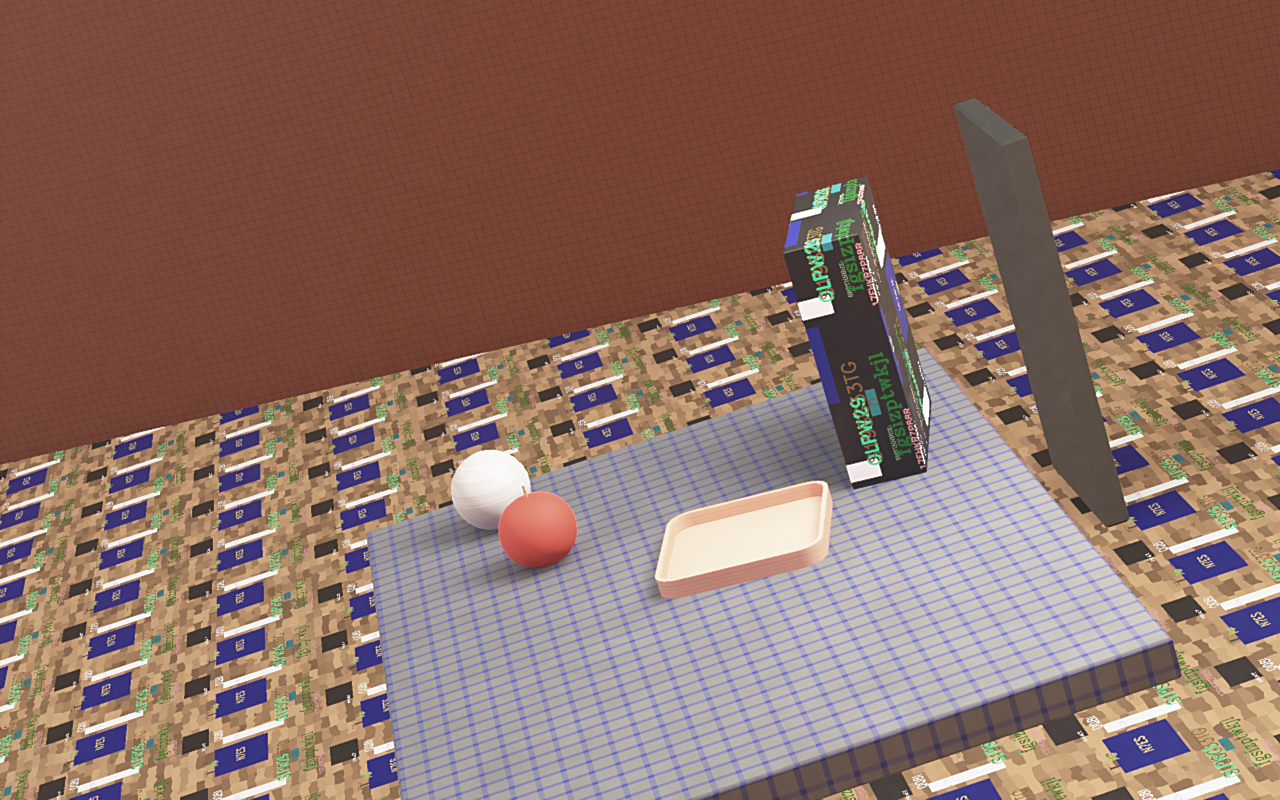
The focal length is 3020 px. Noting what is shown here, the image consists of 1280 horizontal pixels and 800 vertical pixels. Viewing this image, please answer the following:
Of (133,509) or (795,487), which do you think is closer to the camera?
(795,487)

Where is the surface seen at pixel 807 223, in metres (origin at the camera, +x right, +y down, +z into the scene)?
(0.132, -0.139, 2.375)

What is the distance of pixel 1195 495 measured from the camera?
3846mm

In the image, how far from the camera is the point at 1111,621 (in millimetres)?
2009

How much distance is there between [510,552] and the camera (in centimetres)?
240.7

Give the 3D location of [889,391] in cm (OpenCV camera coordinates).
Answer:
(19.4, -0.7, 234.8)

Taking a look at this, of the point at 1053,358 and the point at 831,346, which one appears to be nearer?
the point at 831,346

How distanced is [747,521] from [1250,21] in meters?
2.824

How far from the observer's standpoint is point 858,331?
233.4cm

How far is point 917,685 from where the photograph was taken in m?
2.006

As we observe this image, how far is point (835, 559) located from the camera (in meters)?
2.256

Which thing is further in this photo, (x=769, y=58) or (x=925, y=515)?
(x=769, y=58)

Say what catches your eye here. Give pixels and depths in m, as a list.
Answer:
- box (859, 333): 2.334 m

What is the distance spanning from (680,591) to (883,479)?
205mm

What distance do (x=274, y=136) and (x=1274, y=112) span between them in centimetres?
172.8

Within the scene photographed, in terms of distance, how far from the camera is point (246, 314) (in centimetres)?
547.6

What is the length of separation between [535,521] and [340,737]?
161.4cm

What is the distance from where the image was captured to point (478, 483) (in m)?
2.505
